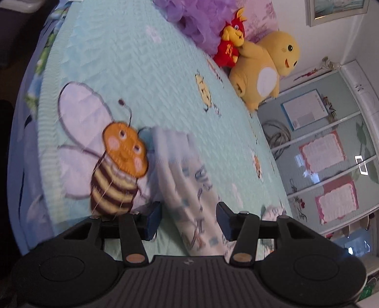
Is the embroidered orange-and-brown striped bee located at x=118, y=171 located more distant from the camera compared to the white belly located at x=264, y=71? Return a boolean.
false
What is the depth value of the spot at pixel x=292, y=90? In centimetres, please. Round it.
around 208 centimetres
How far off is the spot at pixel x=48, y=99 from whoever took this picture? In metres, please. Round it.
around 0.09 metres
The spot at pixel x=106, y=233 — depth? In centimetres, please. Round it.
around 8 centimetres
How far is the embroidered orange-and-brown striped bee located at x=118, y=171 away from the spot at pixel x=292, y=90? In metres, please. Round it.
around 2.60 metres
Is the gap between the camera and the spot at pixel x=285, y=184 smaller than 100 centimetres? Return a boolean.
false
